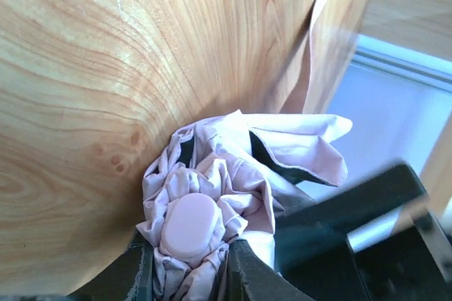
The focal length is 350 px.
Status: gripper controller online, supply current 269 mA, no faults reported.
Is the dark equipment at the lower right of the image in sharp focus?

No, the dark equipment at the lower right appears blurred.

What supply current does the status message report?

The reported supply current is 269 mA.

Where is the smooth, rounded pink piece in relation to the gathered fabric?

In the middle of the gathered fabric

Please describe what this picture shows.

A close-up view shows a bunched, pale pink fabric object with a smooth rounded end, resembling a folded umbrella, between dark gripper fingers against a light wood-grain surface.

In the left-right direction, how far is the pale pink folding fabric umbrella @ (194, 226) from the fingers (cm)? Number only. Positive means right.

+0.1

